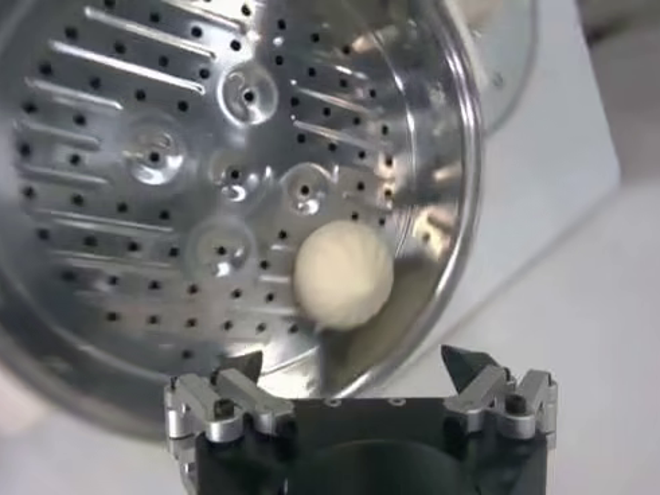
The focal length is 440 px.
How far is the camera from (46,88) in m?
0.250

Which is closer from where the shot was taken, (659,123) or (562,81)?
(562,81)

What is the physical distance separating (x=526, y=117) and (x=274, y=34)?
1.313 ft

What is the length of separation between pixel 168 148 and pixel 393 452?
22.8 cm

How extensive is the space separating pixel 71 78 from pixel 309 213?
0.543ft

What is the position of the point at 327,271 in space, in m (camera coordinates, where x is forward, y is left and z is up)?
(0.308, 0.002, -0.016)

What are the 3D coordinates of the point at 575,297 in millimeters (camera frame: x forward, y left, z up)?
(530, -299, -61)

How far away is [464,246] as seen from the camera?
303 mm

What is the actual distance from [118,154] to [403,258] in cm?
20.6

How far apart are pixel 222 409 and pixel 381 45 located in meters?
0.254

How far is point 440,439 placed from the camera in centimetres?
14.2

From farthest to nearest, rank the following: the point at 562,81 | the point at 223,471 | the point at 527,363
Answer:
the point at 562,81 > the point at 527,363 > the point at 223,471

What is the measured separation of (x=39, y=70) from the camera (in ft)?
0.811

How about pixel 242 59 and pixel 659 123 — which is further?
pixel 659 123

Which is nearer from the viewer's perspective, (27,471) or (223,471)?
(223,471)

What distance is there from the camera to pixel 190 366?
298 mm

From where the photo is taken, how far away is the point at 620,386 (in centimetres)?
40.9

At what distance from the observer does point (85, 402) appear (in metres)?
0.219

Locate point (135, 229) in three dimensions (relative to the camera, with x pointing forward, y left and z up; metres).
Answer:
(0.279, 0.122, 0.011)

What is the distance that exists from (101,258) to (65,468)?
26.5 centimetres

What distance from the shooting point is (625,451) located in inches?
14.13

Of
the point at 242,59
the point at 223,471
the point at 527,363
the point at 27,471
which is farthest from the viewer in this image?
the point at 527,363

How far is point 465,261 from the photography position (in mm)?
305
